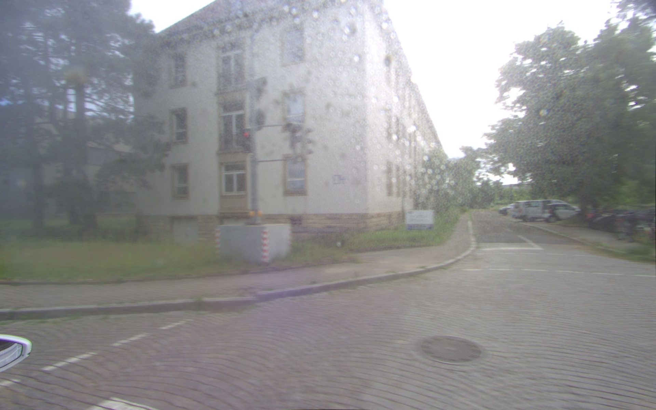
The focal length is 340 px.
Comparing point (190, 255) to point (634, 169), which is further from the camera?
point (634, 169)

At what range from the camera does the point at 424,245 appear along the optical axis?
13.0m

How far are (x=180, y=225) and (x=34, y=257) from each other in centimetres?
1507

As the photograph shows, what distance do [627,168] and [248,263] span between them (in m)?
24.0

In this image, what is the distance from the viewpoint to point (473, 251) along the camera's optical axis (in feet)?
38.3

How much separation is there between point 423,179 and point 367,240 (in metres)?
23.6

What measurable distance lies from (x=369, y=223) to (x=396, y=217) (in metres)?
7.07

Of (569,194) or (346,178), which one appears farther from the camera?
(569,194)

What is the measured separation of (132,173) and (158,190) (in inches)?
281

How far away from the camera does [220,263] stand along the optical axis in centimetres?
806

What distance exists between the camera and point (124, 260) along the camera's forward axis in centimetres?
796

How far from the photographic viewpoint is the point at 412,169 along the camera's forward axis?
102ft

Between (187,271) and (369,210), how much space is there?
11.3 meters

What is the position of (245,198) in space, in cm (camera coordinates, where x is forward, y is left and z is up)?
(1998, 492, 72)

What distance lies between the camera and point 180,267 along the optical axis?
7786 millimetres

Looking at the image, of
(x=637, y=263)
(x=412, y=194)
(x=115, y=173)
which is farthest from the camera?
(x=412, y=194)

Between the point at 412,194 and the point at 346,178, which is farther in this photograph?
the point at 412,194

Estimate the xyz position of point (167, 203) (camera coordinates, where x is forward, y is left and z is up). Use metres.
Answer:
(22.41, 10.73, 0.52)

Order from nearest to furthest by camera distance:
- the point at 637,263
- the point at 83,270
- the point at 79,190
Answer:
the point at 83,270 → the point at 637,263 → the point at 79,190

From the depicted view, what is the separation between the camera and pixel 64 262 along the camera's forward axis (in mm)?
7751

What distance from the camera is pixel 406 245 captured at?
13057 millimetres

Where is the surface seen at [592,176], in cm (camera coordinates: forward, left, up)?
(2029, -1597, 205)

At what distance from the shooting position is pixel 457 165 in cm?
3297
